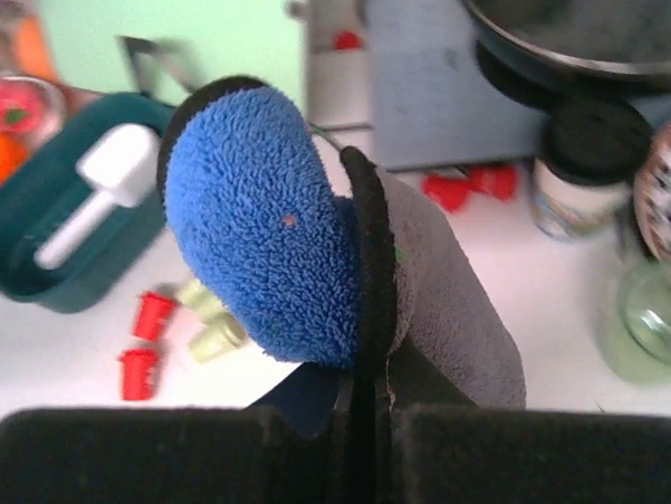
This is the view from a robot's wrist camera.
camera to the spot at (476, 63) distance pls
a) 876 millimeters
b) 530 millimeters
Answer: b)
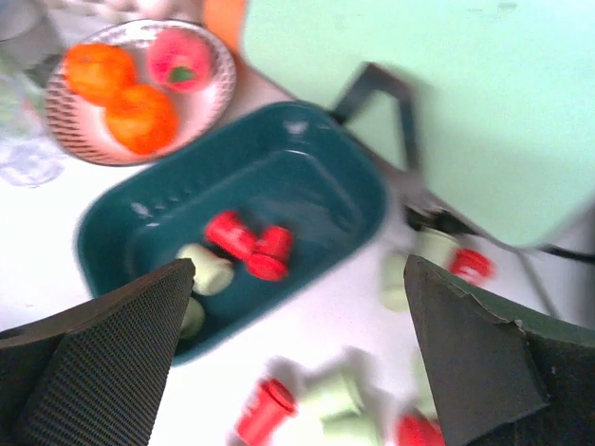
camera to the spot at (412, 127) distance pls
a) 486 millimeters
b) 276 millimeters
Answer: b)
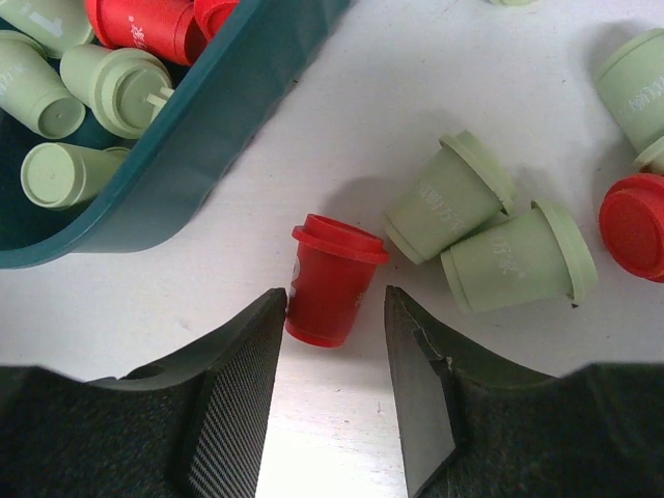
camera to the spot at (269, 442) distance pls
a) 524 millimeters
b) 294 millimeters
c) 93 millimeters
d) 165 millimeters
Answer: d)
